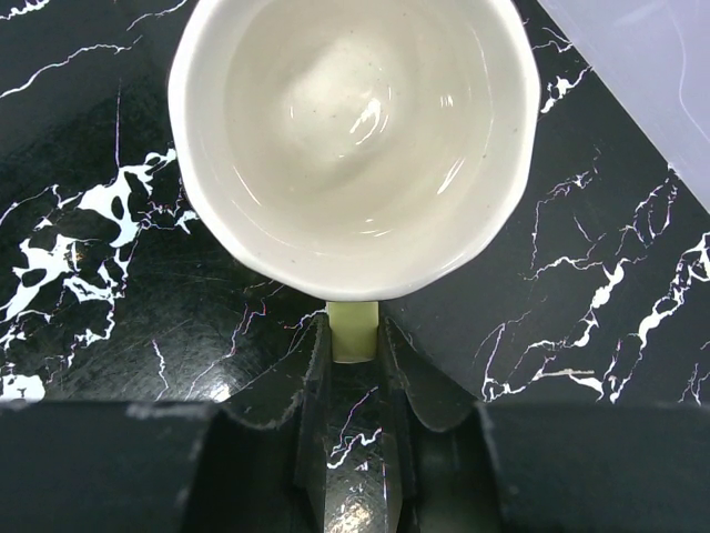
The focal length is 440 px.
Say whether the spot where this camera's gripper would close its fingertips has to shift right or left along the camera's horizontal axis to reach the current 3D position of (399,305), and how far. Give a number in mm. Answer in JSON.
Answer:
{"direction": "right", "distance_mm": 21}

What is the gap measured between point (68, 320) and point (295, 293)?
9.5 cm

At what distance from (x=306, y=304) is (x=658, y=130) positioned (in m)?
0.22

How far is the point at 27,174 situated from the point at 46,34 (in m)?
0.06

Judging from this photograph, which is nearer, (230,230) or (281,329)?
(230,230)

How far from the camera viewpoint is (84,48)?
0.617ft

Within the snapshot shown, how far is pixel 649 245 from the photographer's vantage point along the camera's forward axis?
24.4 cm

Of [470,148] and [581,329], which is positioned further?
[581,329]

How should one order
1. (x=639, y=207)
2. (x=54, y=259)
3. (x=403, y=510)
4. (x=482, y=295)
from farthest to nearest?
1. (x=639, y=207)
2. (x=482, y=295)
3. (x=54, y=259)
4. (x=403, y=510)

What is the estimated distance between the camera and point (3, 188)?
17.7 centimetres

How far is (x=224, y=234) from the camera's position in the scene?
10.2cm

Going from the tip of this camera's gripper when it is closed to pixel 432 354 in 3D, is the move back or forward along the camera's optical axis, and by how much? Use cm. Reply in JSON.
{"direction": "forward", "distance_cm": 6.2}

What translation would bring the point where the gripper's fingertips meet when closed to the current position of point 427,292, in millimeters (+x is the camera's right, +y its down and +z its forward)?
(35, -9, 64)

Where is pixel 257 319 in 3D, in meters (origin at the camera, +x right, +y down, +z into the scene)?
(-0.046, 0.022, 0.195)

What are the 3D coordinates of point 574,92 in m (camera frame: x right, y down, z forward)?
(0.120, -0.100, 0.241)

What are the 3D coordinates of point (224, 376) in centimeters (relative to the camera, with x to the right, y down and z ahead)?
(-5.9, 4.6, 19.0)

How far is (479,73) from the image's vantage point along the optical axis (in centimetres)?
11.5

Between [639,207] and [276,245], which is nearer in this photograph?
[276,245]

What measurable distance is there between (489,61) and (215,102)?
2.75 inches

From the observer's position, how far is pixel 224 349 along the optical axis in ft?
0.63

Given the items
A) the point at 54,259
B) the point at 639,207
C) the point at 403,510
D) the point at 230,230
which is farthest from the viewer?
the point at 639,207

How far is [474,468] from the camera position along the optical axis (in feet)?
0.11

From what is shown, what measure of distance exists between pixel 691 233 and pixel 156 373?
296 millimetres

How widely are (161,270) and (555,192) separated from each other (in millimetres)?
201

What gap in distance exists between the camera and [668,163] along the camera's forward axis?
0.825 ft

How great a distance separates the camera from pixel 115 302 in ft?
0.60

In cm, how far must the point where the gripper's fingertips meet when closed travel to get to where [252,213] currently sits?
5.7
